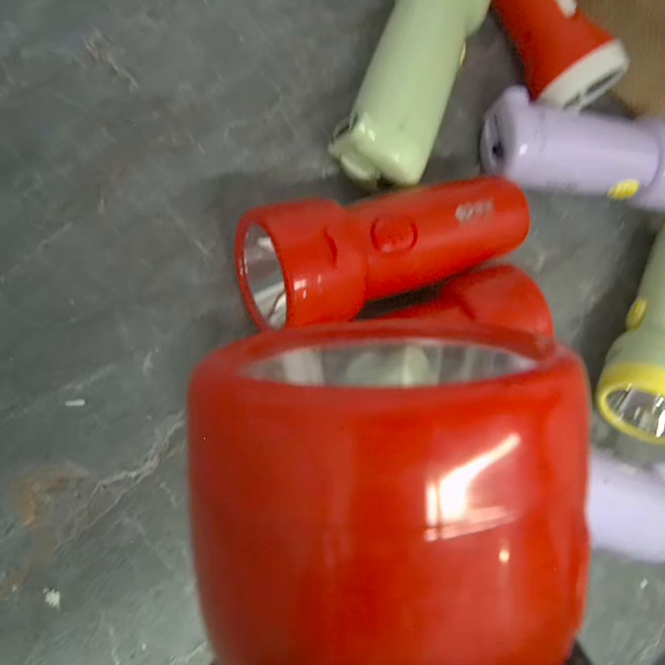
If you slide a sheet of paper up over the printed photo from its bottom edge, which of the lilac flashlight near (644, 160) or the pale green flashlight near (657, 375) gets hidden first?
The pale green flashlight.
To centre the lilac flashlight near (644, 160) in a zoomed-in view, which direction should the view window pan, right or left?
Right.
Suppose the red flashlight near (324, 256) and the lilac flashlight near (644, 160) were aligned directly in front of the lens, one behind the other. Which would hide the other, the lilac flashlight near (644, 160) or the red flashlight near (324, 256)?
The red flashlight.
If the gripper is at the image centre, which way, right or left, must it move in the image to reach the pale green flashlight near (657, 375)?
Right.
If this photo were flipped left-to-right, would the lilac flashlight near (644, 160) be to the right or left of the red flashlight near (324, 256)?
Left.
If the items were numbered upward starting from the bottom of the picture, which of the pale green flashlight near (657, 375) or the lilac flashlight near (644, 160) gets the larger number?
The lilac flashlight.
